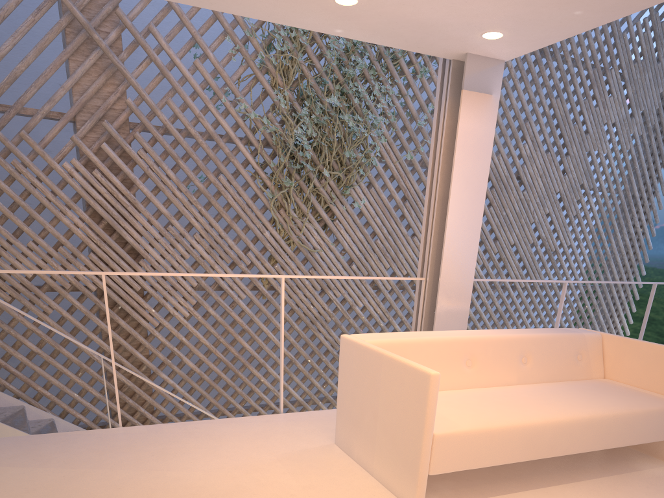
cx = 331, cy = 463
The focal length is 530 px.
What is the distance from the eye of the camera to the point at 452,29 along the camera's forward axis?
4.92ft

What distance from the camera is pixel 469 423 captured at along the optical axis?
132cm

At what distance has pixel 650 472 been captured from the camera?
5.33 feet

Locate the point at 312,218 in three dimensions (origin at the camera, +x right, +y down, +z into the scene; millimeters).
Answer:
(-120, -1484, 3226)

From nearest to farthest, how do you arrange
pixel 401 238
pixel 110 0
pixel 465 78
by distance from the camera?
pixel 465 78, pixel 110 0, pixel 401 238

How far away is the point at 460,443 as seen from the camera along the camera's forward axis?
129 centimetres

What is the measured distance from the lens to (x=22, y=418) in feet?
8.56

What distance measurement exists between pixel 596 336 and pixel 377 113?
223cm

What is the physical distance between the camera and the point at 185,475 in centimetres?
145

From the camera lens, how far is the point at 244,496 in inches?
53.2

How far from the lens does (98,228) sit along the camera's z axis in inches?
106

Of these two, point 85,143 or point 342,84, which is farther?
point 342,84

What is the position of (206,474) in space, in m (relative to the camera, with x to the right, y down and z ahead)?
(-0.34, 0.03, 1.46)

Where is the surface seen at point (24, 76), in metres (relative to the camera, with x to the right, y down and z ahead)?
(-2.03, -2.55, 3.52)

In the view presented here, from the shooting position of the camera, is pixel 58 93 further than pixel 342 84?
No

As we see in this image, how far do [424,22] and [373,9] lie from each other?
160 millimetres

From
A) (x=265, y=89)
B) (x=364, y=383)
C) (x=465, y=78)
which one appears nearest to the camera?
(x=364, y=383)

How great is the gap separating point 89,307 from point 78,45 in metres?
2.00

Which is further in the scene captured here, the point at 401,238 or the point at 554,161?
the point at 554,161

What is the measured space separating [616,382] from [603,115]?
11.4ft

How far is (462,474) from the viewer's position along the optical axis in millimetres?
1540

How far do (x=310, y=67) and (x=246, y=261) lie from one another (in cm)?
108

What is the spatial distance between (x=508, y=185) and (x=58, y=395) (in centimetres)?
337
